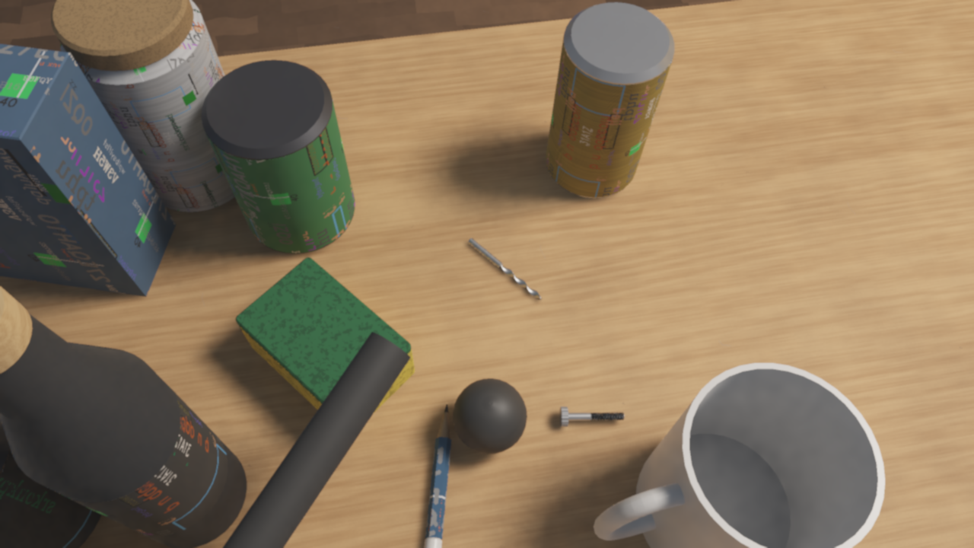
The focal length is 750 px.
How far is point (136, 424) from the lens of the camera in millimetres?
296

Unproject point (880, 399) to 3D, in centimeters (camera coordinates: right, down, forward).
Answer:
(24.4, 7.8, 46.7)

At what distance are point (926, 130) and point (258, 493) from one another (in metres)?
0.54

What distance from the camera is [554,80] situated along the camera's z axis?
1.931 feet

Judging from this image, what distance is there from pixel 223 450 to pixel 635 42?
1.064 ft

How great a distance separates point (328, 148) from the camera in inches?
17.27

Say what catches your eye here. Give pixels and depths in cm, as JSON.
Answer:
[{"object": "sponge", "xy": [314, 330], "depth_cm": 43.5}, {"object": "pencil", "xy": [438, 485], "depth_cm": 42.5}]

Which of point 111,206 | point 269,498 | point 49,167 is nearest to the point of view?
point 269,498

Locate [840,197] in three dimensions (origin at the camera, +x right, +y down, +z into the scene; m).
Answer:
(0.254, -0.055, 0.541)

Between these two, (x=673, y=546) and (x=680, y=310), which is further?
(x=680, y=310)

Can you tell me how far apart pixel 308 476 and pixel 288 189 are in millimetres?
183

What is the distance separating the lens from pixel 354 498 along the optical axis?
0.43 m

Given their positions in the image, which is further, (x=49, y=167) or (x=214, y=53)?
(x=214, y=53)

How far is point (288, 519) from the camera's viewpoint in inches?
12.64

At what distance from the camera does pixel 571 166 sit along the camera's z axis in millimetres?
508

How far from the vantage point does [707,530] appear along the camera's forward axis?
13.30 inches

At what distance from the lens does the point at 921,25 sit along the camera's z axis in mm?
629

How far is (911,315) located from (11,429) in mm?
504
